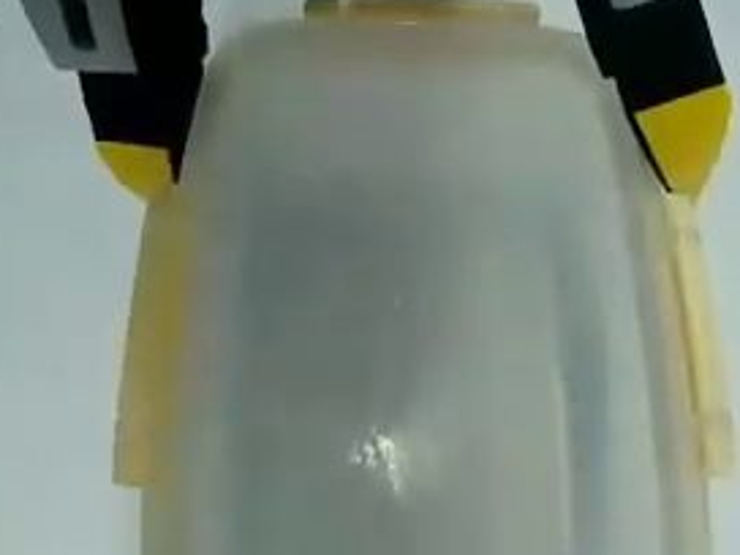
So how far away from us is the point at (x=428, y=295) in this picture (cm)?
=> 15.3 cm
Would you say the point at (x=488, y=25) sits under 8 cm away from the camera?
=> Nope
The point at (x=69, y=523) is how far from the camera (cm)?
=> 15.7 cm
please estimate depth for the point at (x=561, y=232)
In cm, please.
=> 15.5 cm
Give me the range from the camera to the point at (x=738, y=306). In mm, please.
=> 181 mm
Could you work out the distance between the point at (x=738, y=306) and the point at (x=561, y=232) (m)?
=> 0.089 m
